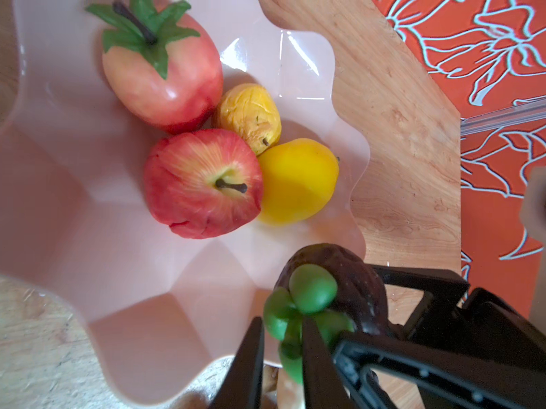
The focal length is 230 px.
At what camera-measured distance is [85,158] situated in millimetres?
124

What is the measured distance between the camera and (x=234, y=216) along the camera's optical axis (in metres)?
0.14

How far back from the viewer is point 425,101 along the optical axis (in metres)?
0.49

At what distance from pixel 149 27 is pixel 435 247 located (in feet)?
1.93

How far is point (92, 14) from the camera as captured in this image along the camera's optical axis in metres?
0.10

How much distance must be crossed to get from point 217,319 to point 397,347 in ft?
0.37

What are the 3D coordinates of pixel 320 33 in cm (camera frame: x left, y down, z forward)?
(-6.2, -20.8, 28.9)

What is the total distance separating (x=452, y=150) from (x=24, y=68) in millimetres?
752

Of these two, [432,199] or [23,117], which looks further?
[432,199]

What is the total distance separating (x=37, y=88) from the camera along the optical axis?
0.329 feet

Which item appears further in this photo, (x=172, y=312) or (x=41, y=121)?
(x=172, y=312)

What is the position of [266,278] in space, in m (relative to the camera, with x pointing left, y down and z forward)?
(0.005, 0.060, 0.202)

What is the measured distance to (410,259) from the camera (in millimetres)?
418

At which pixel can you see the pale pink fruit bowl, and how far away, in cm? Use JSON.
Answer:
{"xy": [54, 212], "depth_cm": 10.8}

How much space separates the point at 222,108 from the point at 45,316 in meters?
0.16

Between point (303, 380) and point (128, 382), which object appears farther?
point (128, 382)

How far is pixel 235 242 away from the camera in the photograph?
19.8cm

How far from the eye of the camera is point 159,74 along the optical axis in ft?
0.36

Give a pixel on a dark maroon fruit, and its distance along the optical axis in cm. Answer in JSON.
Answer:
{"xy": [356, 279], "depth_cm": 11.0}
